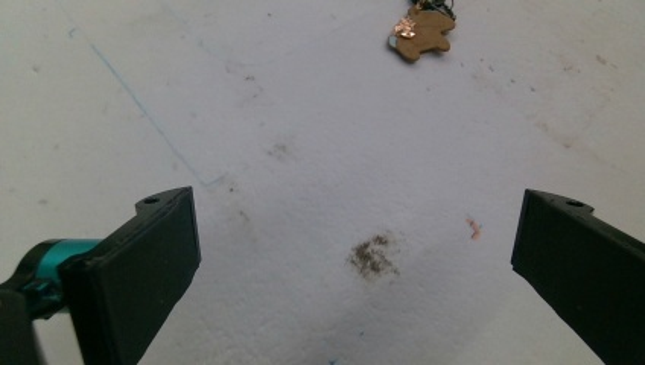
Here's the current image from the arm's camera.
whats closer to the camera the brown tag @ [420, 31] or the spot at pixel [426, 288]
The spot at pixel [426, 288]
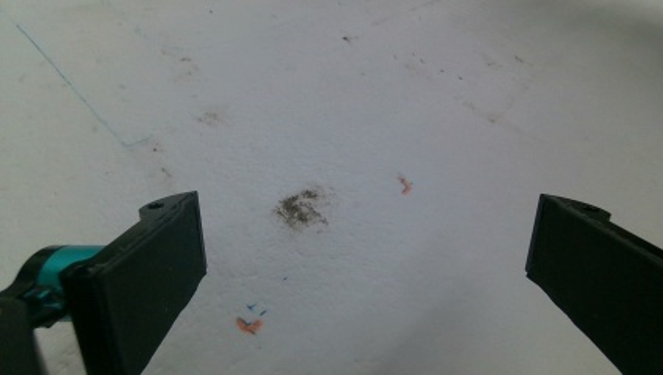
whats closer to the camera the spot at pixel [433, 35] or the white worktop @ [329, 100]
The white worktop @ [329, 100]
